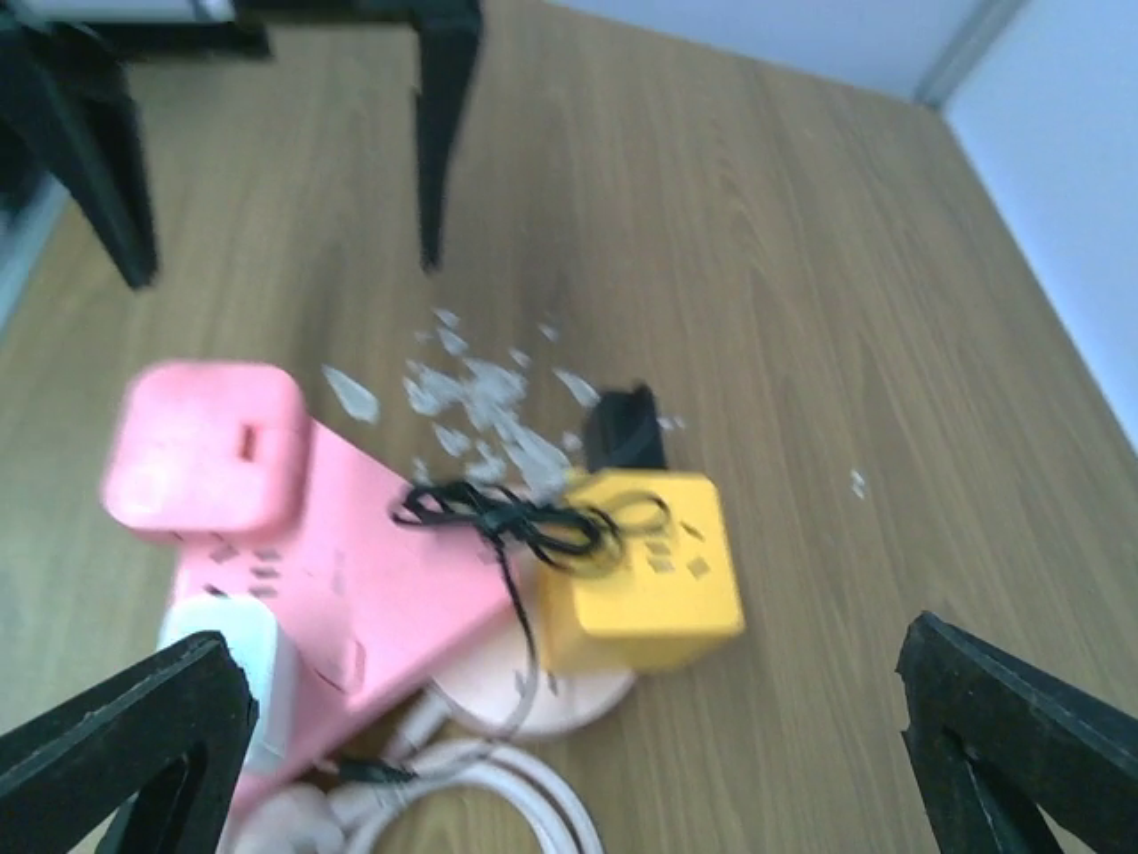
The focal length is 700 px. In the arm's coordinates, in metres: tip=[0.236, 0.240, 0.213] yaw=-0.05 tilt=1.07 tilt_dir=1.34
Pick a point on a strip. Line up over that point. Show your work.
Strip: pixel (338, 552)
Where the gripper would land: (409, 808)
Error right in the image ≈ -0.039 m
Error up in the image ≈ 0.074 m
Image right, in the arm's axes = (cos(yaw), sin(yaw)) = (cos(-0.05), sin(-0.05)) = (0.999, -0.050)
Image up, in the arm's axes = (-sin(yaw), cos(yaw)) = (0.050, 0.999)
Move = error right × image right + error up × image up = -0.039 × (0.999, -0.050) + 0.074 × (0.050, 0.999) = (-0.035, 0.076) m
Goal = tip + move = (0.236, 0.240) + (-0.035, 0.076) = (0.201, 0.316) m
Distance to move = √((-0.035)² + 0.076²) = 0.084 m
Lined up before moving (within 0.02 m)? 0.084 ≥ 0.02, so no
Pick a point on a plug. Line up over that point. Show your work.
Plug: pixel (271, 662)
Where the gripper would land: (409, 808)
Error right in the image ≈ -0.049 m
Error up in the image ≈ 0.026 m
Image right, in the arm's axes = (cos(yaw), sin(yaw)) = (cos(-0.05), sin(-0.05)) = (0.999, -0.050)
Image up, in the arm's axes = (-sin(yaw), cos(yaw)) = (0.050, 0.999)
Move = error right × image right + error up × image up = -0.049 × (0.999, -0.050) + 0.026 × (0.050, 0.999) = (-0.048, 0.028) m
Goal = tip + move = (0.236, 0.240) + (-0.048, 0.028) = (0.188, 0.268) m
Distance to move = √((-0.048)² + 0.028²) = 0.056 m
Lined up before moving (within 0.02 m)? 0.056 ≥ 0.02, so no
